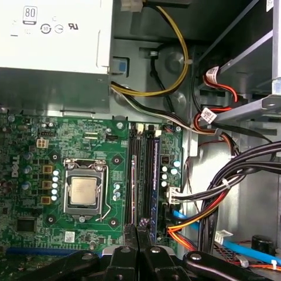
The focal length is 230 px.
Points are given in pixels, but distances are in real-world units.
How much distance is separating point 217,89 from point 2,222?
313mm

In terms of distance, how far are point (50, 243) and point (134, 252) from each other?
0.669 feet

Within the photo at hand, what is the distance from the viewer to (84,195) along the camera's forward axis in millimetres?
269

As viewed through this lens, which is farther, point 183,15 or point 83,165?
point 83,165

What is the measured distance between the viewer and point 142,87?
30.2 cm

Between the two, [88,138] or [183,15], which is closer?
[183,15]

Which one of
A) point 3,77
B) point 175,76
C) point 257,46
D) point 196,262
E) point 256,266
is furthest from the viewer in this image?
point 175,76

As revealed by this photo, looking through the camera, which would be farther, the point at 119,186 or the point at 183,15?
the point at 119,186

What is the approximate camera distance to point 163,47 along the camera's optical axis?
30.6cm

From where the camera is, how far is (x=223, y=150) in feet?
1.036

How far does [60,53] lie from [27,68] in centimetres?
2.3

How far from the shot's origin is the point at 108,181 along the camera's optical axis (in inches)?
10.97

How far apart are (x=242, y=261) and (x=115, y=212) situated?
0.142 m

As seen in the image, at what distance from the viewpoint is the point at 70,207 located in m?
0.267

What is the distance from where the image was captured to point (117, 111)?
29.5 centimetres

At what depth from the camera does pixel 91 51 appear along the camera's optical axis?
143 millimetres

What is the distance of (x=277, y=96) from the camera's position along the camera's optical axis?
0.157m

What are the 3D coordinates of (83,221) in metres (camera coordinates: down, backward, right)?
(0.096, -0.269, -0.067)

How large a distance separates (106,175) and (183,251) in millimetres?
129

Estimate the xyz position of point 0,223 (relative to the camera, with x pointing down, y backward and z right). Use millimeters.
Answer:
(99, -261, -167)

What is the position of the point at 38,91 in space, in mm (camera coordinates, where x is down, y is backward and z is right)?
(-42, -193, -88)

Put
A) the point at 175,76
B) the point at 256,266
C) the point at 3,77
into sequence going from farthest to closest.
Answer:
1. the point at 175,76
2. the point at 256,266
3. the point at 3,77

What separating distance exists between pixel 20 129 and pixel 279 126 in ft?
0.998
